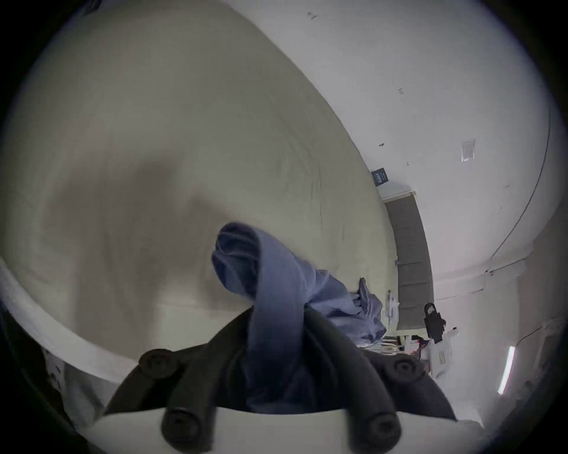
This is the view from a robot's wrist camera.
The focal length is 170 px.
How far back from the lens is the point at x=325, y=202? Use a full sentence.
Answer: The picture puts the point at x=325, y=202 at a depth of 35.2 cm.
How far back from the lens is the point at x=381, y=202? Use a full sentence.
Answer: The picture puts the point at x=381, y=202 at a depth of 125.9 cm.
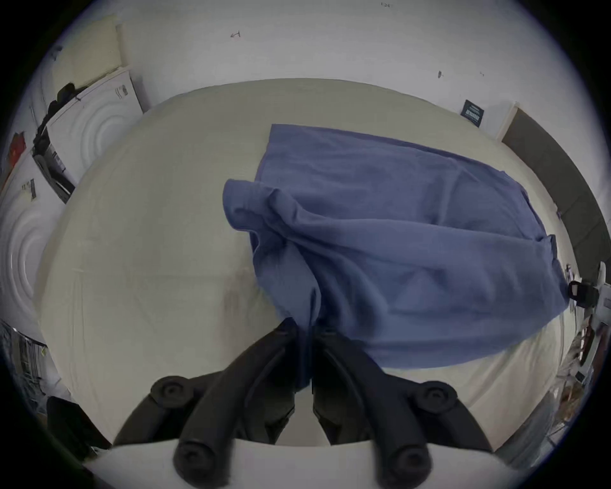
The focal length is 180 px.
How far back from the lens is the point at x=371, y=123? Use a full sentence.
Answer: The picture puts the point at x=371, y=123 at a depth of 27.8 cm.
How far back from the lens is the point at x=330, y=91? Use a full sentence.
Answer: The picture puts the point at x=330, y=91 at a depth of 41.0 cm.
